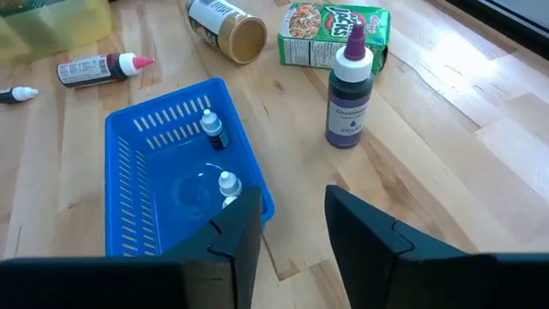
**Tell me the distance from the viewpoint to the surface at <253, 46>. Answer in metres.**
0.353 metres.

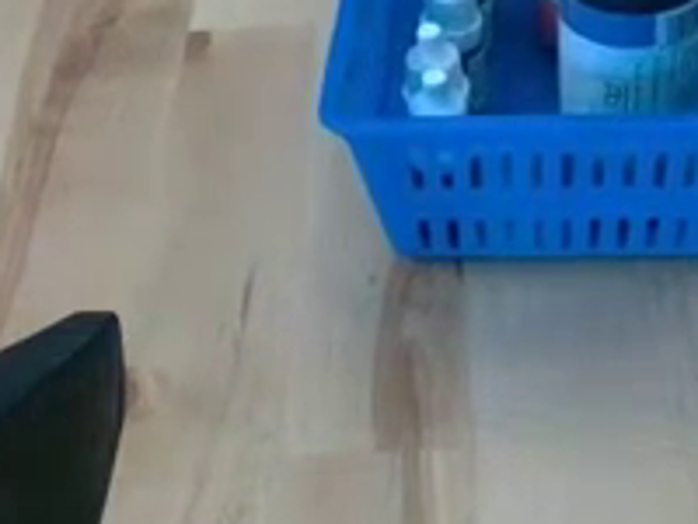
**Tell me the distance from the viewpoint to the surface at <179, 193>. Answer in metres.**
0.329 metres.

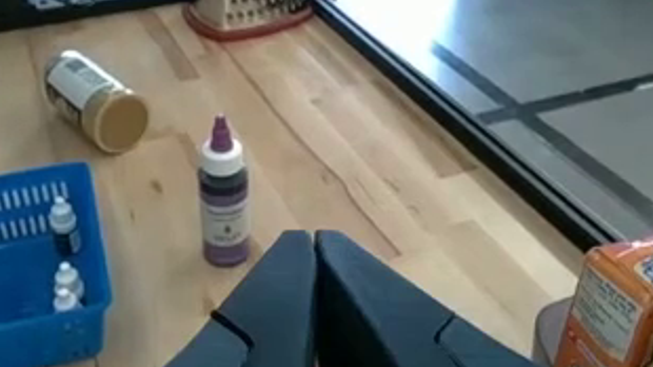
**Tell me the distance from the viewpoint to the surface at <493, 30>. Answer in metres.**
2.812 metres.

